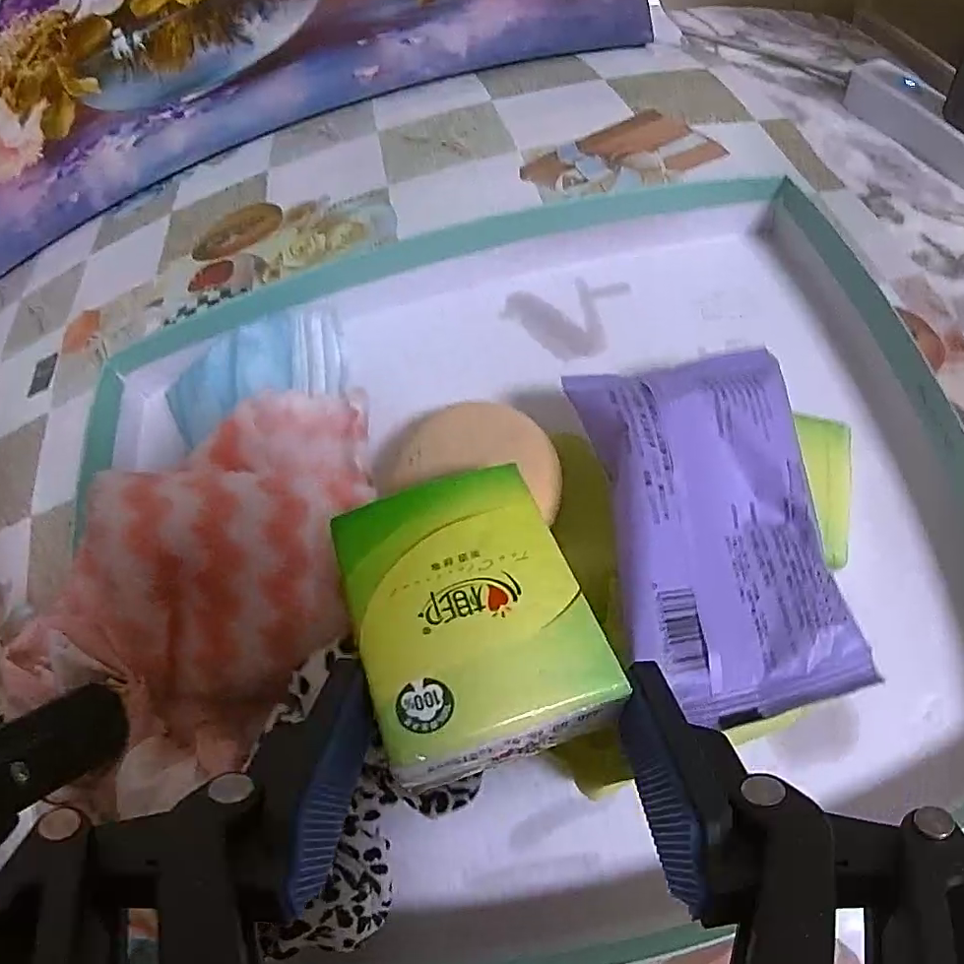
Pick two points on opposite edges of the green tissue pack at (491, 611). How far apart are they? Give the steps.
Real size ≈ 4.5 cm
Opposite edges: (360, 660), (577, 580)
Apparent size = √((577 - 360)² + (660 - 580)²) = 231 px
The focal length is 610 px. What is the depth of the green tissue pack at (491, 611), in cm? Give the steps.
Distance from the camera = focal length × real size / apparent size = 610 × 4.5 / 231 = 11.9 cm
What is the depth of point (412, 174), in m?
0.263
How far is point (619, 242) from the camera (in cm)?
21.7
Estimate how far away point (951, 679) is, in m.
0.143
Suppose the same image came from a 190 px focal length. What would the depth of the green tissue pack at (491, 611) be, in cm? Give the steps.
Distance from the camera = focal length × real size / apparent size = 190 × 4.5 / 231 = 3.7 cm
